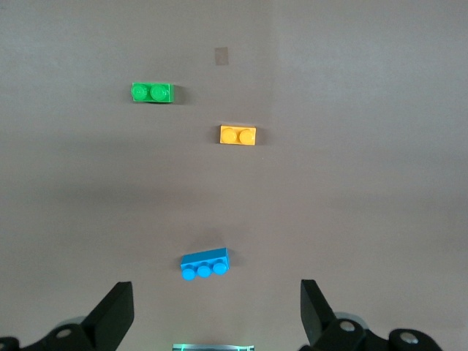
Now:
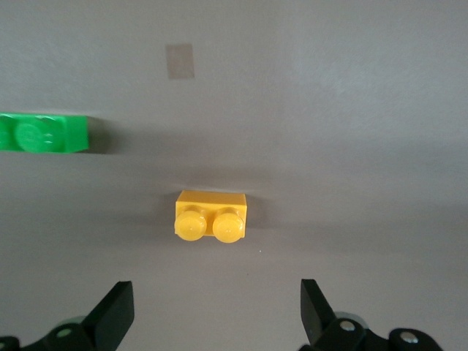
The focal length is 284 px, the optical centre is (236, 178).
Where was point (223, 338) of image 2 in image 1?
[243, 209]
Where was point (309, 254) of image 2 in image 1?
[289, 159]
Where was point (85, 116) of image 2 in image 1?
[173, 85]
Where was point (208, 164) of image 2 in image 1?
[235, 110]
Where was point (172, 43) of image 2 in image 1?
[217, 47]
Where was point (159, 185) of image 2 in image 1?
[210, 121]
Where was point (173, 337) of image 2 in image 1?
[215, 208]
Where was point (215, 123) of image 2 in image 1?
[239, 88]
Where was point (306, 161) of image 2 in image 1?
[286, 108]
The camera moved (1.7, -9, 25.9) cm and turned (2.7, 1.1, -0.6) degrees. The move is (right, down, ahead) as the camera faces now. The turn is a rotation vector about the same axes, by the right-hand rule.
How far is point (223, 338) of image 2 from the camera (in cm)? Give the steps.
Same point in image 1: (243, 209)
Lens distortion: small
Without the rotation = (243, 209) rotated by (-2.7, -1.1, 0.6) degrees = (237, 223)
Disparity in y = 223 - 338 = -115 px
Pixels from centre = 223 - 178 = 45 px
Depth = (focal length * move down - pixels from centre * move ahead) / disparity = (284 * (-9) - 45 * 25.9) / (-115) = (-2556 - 1165.5) / (-115) = -3721.5 / (-115) = 32.4 cm
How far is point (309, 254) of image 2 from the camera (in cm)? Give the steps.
Same point in image 1: (289, 159)
Lens distortion: small
Without the rotation = (289, 159) rotated by (-2.7, -1.1, 0.6) degrees = (283, 173)
Disparity in y = 173 - 254 = -81 px
Pixels from centre = 173 - 178 = -5 px
Depth = (focal length * move down - pixels from centre * move ahead) / disparity = (284 * (-9) - (-5) * 25.9) / (-81) = (-2556 - (-129.5)) / (-81) = -2426.5 / (-81) = 30.0 cm
